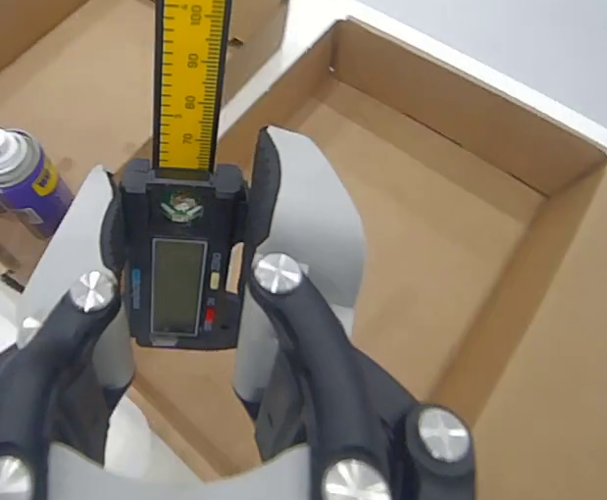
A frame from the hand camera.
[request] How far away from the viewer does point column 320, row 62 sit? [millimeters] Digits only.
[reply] 394
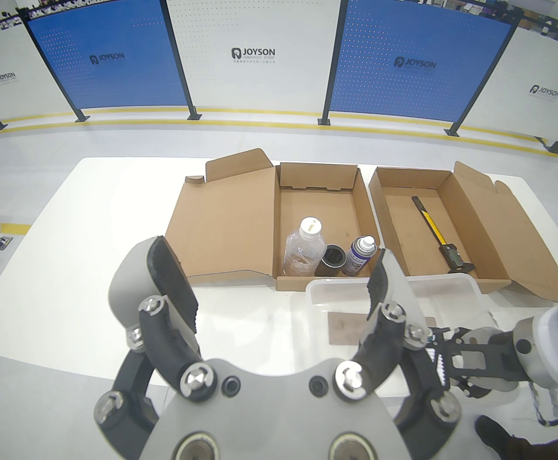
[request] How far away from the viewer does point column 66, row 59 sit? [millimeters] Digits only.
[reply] 1876
